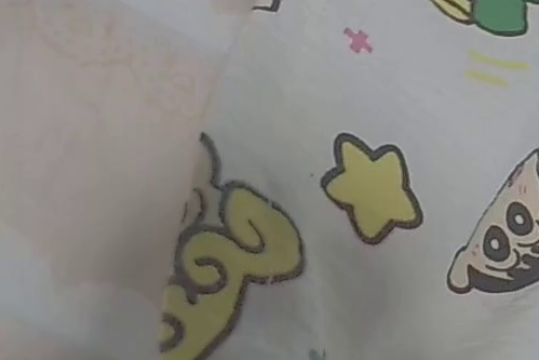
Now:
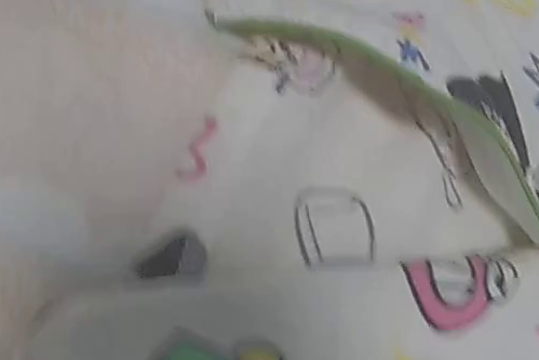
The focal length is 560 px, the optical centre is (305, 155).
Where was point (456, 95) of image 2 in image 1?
moved
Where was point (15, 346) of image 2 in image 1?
out of view
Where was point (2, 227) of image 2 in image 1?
out of view
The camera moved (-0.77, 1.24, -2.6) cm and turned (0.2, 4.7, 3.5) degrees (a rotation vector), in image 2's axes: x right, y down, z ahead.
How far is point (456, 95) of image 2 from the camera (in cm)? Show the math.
Same point in image 1: it moved, so can't triangulate
Estimated depth: about 16.8 cm
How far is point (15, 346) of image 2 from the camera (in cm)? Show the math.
Same point in image 1: out of view, so can't triangulate
Estimated depth: about 11.4 cm
